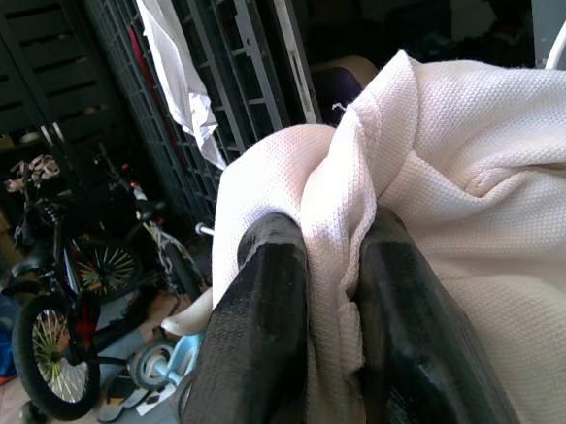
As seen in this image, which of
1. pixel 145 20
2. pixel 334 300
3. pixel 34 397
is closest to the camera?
pixel 334 300

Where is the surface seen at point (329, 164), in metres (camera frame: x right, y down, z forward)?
(0.010, -0.010, 0.084)

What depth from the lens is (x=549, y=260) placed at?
88 mm

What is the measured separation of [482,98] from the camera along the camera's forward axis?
8.6 cm

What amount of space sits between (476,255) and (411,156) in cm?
2.8

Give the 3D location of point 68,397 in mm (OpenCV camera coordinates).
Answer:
(-693, 598, 1313)

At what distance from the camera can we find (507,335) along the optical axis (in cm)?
7.3

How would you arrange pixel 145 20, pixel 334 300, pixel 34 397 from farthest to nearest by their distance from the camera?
pixel 34 397
pixel 145 20
pixel 334 300

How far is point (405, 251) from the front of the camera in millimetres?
67

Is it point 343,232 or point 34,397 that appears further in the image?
point 34,397

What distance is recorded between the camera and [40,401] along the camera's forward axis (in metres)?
1.197

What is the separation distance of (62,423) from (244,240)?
164.8 centimetres

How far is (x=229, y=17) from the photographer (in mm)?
987

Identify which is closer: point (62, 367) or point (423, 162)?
point (423, 162)

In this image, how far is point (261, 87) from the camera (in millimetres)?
987

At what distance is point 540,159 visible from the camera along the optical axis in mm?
86

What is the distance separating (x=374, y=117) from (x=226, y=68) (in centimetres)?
105.3

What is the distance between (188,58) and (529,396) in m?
1.058

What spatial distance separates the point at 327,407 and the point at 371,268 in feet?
0.084

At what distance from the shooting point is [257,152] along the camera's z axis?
9.7 centimetres

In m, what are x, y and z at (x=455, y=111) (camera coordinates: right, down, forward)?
(0.039, -0.023, 0.087)
